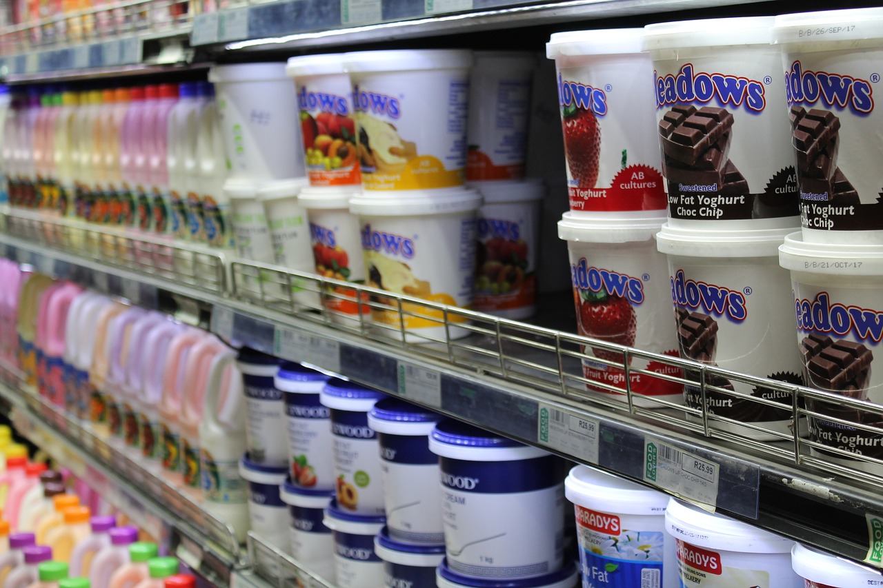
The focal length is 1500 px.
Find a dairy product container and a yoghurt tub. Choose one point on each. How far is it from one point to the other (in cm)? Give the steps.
Dairy product container: pixel (723, 123), depth: about 120.5 cm
Yoghurt tub: pixel (734, 321), depth: about 123.7 cm
Difference across the image: about 16.1 cm
Depth difference = 123.7 - 120.5 = 3.2 cm
Straight-line distance = sqrt(difference across the image^2 + depth difference^2) = sqrt(16.1^2 + 3.2^2) = 16.4 cm
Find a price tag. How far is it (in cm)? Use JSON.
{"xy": [681, 472], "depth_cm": 121.8}
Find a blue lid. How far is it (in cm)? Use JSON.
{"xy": [505, 581], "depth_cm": 153.7}
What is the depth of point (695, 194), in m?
1.237
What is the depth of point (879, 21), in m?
1.072
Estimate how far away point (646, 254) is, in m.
1.377
